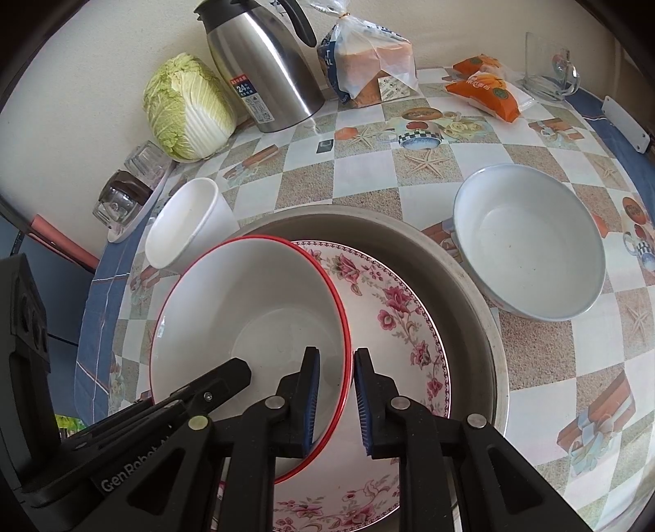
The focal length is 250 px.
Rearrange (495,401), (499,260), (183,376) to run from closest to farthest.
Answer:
(495,401) → (183,376) → (499,260)

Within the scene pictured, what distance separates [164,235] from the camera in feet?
0.82

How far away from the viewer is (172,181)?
40.6cm

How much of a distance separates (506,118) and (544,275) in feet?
0.66

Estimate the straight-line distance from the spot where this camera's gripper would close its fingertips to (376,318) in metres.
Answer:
0.03

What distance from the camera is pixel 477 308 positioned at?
103mm

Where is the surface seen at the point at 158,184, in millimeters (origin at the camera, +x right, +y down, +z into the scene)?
(-368, -220, 408)

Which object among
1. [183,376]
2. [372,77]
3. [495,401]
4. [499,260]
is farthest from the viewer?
[372,77]

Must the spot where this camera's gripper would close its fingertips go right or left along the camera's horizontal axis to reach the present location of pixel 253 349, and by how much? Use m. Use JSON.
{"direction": "left", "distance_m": 0.051}

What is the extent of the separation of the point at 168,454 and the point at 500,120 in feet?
1.31

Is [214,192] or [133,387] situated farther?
[133,387]

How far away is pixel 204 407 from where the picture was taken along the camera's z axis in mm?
104

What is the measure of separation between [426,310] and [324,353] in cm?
6.0

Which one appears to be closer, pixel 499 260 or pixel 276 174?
pixel 499 260

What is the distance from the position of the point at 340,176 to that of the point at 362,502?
27.6 centimetres

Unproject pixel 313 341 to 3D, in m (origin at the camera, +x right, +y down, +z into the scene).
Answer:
(-0.010, 0.030, 0.140)

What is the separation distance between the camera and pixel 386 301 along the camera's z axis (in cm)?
13.4

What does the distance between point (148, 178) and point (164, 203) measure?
16.3 centimetres

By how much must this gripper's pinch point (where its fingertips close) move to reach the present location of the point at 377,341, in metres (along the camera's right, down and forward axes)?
(0.025, -0.006, 0.009)

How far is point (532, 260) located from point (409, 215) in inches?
4.38

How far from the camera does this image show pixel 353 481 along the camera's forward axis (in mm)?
109

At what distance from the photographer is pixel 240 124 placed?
0.41 m

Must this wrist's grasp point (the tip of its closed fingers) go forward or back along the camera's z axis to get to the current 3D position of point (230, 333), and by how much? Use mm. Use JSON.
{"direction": "forward", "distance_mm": 24}

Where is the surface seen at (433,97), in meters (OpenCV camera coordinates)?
(0.144, -0.270, 0.258)

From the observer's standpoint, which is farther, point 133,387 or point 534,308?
point 133,387

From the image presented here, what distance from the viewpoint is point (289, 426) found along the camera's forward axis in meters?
0.07

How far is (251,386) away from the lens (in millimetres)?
143
